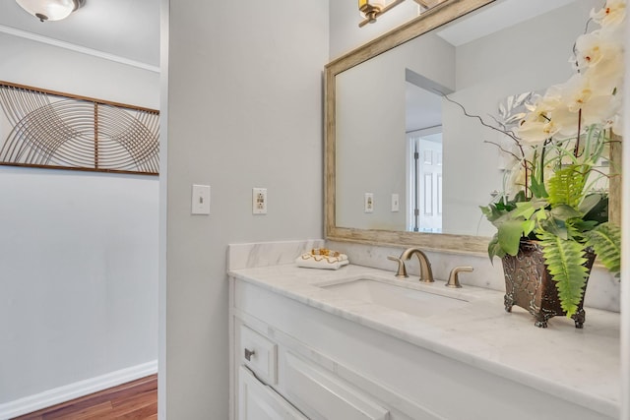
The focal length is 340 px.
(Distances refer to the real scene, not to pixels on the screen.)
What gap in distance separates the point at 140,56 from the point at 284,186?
163 centimetres

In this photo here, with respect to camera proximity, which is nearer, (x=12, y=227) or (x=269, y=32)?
(x=269, y=32)

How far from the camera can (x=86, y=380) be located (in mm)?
2191

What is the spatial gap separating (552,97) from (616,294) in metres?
0.51

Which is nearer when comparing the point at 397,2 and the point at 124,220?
the point at 397,2

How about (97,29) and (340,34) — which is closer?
(340,34)

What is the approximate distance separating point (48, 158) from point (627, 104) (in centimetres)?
260

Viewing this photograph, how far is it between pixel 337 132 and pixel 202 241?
81 cm

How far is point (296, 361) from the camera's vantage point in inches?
38.8

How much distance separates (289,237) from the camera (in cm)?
157

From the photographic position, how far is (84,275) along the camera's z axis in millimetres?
2172

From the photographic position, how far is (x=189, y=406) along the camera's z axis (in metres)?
1.29

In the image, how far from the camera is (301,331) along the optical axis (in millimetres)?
978

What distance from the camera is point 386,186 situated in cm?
145

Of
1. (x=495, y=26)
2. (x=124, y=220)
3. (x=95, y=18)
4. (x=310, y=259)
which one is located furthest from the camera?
(x=124, y=220)

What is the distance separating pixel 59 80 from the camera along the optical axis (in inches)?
83.3

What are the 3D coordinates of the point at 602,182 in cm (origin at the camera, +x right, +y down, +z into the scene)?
(73, -7, 85)

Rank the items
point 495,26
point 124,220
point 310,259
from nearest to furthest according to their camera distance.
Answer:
point 495,26 < point 310,259 < point 124,220

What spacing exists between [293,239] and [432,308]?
714mm

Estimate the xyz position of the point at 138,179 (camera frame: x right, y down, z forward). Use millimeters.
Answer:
(-1261, -218, 2400)

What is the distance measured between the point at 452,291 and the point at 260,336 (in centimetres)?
65

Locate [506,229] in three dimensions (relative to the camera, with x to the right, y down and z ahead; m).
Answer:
(0.41, 0.04, 0.72)

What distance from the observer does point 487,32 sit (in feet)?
3.61
